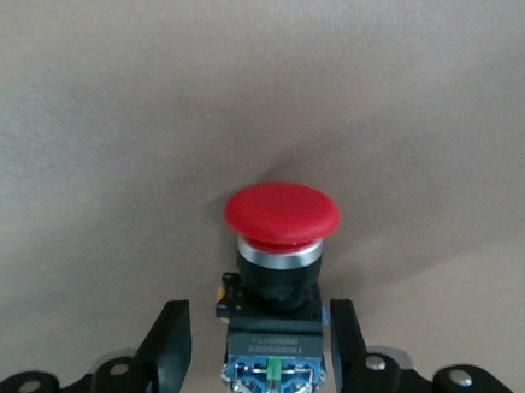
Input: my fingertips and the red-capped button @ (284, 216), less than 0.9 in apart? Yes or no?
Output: No.
